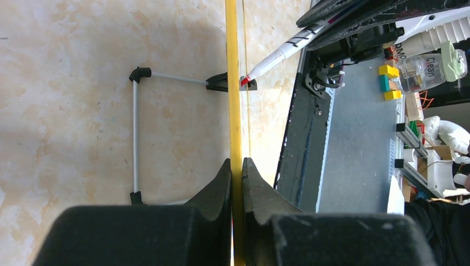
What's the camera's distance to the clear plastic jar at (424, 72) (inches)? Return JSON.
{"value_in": 29.8}
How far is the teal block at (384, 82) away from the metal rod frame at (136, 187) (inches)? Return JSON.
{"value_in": 30.1}
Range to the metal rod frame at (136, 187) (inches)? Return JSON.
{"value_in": 10.0}
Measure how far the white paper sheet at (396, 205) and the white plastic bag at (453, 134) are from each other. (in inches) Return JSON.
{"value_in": 97.8}
